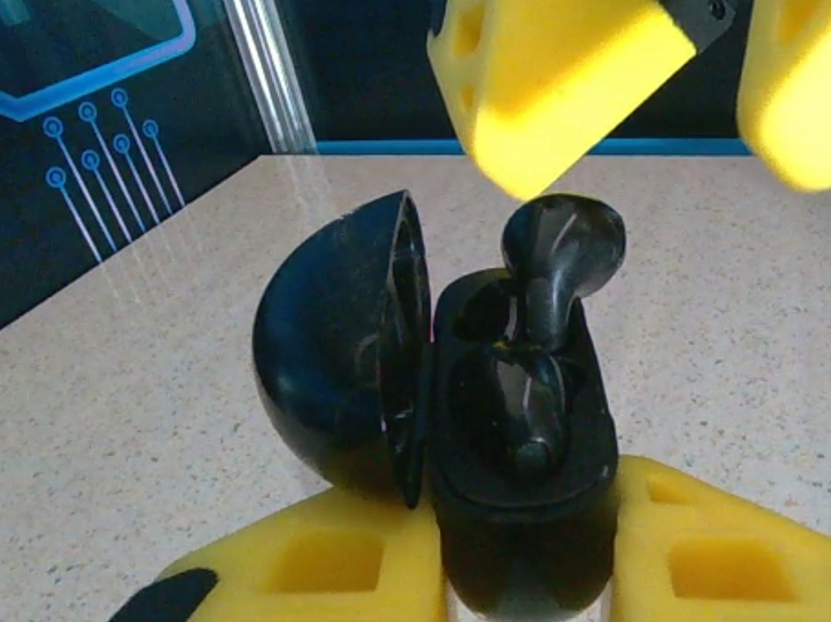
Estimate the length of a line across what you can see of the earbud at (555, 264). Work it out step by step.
True size: about 1.3 cm
Opposite edges: (507, 228), (592, 291)
Size in pixels = sqrt((592 - 507)^2 + (291 - 228)^2) = 106 px
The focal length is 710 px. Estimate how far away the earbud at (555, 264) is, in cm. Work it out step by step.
Distance = focal length * true size / size in pixels = 710 * 1.3 / 106 = 8.7 cm
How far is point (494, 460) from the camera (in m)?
0.074
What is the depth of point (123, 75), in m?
0.670
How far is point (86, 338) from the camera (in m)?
0.534
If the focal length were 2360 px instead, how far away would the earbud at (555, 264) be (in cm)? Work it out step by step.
Distance = focal length * true size / size in pixels = 2360 * 1.3 / 106 = 28.9 cm
